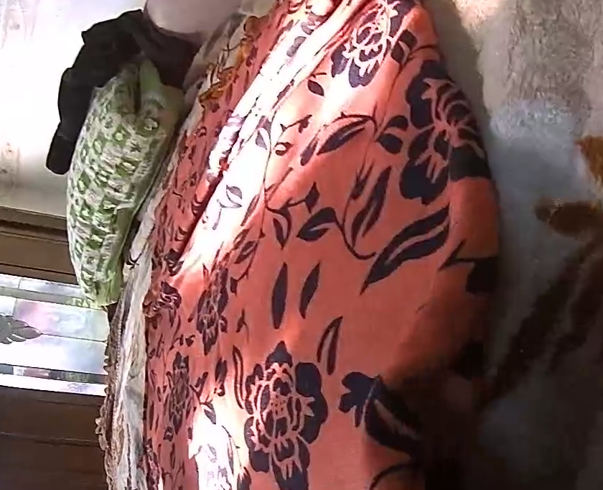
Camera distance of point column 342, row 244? 18.2 centimetres
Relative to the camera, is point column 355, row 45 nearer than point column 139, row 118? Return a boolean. True
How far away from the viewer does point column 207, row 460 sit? 27.0 centimetres
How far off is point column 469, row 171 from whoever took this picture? 12.1 centimetres
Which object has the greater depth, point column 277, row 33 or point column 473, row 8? Point column 277, row 33
